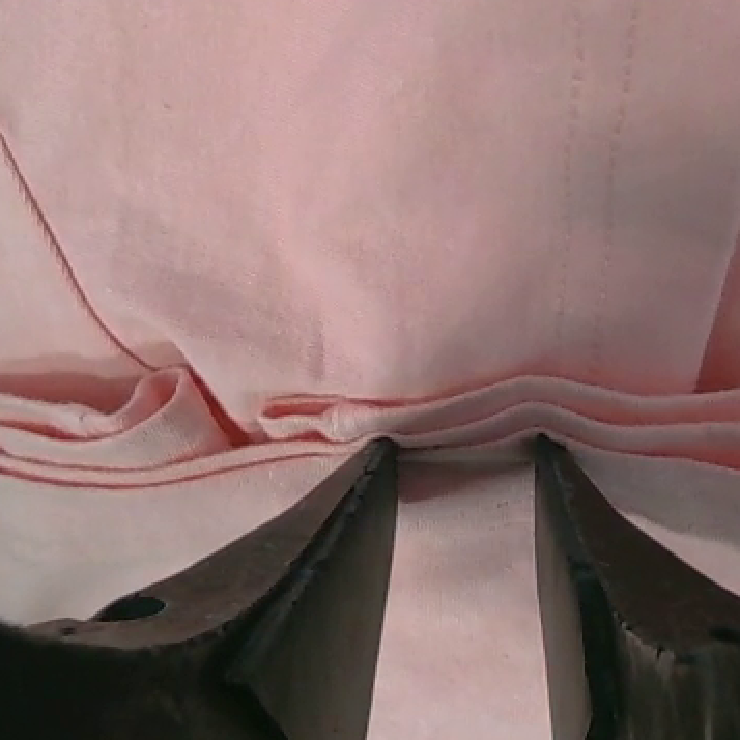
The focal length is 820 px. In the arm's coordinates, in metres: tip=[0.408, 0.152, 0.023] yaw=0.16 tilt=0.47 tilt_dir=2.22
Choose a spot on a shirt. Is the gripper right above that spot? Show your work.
Shirt: pixel (436, 141)
Going straight down, the gripper lands at: (462, 463)
Offset right in the picture ≈ -0.003 m
Offset up in the picture ≈ 0.059 m
Picture right, in the arm's axes = (cos(yaw), sin(yaw)) = (cos(0.16), sin(0.16)) = (0.987, 0.159)
Picture up, in the arm's axes = (-sin(yaw), cos(yaw)) = (-0.159, 0.987)
Move = offset right × picture right + offset up × picture up = -0.003 × (0.987, 0.159) + 0.059 × (-0.159, 0.987) = (-0.012, 0.058) m
Goal = tip + move = (0.408, 0.152) + (-0.012, 0.058) = (0.396, 0.210) m
Distance to move = √((-0.012)² + 0.058²) = 0.059 m
Lined up (within 0.02 m)? 0.059 ≥ 0.02, so no
